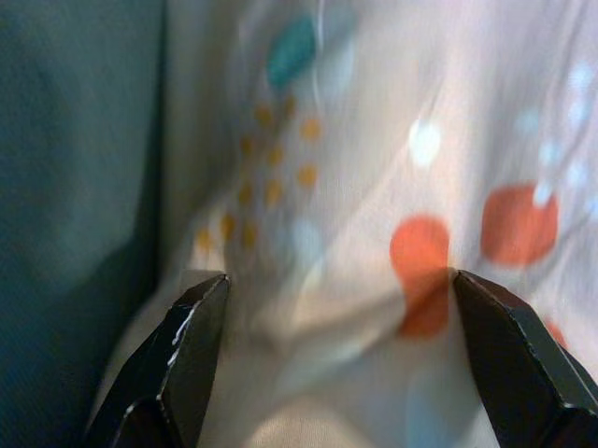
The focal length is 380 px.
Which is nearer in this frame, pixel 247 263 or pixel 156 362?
pixel 156 362

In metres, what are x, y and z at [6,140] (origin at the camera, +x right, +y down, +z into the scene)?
(-0.071, -0.020, 0.091)

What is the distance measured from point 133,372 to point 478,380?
78mm

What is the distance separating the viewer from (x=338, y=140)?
0.096 m

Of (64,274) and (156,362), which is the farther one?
(64,274)

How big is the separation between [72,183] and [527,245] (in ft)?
0.427

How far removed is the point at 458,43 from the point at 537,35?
22 millimetres

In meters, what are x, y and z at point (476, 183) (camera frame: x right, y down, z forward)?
(0.048, -0.011, 0.104)

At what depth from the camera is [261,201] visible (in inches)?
4.10

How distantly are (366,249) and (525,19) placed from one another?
74 mm

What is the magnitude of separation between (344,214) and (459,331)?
0.141 ft

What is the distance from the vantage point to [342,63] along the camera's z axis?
0.317 ft

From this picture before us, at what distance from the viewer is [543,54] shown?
101 mm

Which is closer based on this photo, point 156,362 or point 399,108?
point 156,362

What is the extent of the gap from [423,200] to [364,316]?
3.4cm

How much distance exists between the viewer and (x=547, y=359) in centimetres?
7.2

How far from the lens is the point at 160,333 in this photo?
0.078 metres

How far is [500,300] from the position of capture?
87 mm

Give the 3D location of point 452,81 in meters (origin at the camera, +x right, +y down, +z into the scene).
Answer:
(0.039, -0.037, 0.099)

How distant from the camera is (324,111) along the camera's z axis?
9.7 cm

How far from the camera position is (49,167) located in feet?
0.334
